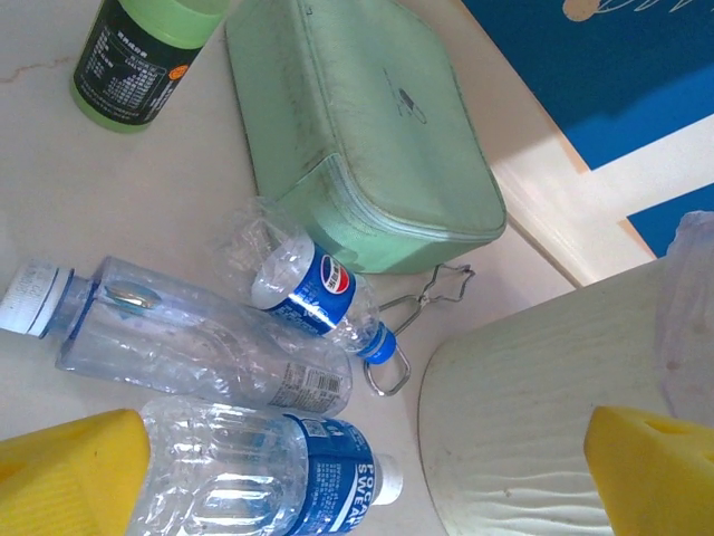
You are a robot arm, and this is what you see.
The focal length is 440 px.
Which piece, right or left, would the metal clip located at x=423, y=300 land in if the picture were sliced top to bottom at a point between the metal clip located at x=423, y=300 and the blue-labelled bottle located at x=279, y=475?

right

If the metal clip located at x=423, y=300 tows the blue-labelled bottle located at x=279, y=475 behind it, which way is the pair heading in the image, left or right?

right

